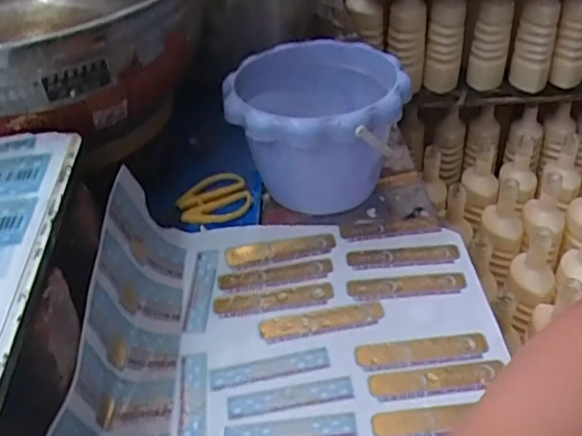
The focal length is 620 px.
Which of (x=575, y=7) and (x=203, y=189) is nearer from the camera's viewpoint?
(x=203, y=189)

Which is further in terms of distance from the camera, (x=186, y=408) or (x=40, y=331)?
(x=186, y=408)

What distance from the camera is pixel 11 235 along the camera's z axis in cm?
35.7

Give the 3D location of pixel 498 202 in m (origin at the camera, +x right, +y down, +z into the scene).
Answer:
(0.367, -0.027, 1.079)

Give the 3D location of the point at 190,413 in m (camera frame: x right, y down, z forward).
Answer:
(-0.065, 0.128, 0.410)

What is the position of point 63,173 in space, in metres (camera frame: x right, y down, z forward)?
(-0.143, -0.028, 0.401)

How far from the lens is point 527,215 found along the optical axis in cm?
111.4

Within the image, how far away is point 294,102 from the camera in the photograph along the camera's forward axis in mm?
611

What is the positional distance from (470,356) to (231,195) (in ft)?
0.821

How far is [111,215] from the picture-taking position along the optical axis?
44.2 centimetres

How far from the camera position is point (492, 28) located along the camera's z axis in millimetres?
1148

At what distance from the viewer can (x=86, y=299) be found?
0.394 m

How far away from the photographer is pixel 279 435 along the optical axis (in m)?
0.391

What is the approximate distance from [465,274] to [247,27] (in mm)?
351

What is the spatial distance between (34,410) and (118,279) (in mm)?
119

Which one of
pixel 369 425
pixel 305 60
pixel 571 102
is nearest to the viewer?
pixel 369 425

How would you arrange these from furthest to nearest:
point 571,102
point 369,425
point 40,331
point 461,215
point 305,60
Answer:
point 571,102 → point 461,215 → point 305,60 → point 369,425 → point 40,331

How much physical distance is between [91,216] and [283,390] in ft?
0.568

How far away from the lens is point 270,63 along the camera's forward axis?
1.868 ft

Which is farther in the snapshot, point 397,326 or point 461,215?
point 461,215

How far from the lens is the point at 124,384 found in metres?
0.426

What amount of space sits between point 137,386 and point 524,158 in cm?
99.1

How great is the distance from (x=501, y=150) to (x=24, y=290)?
52.26 inches
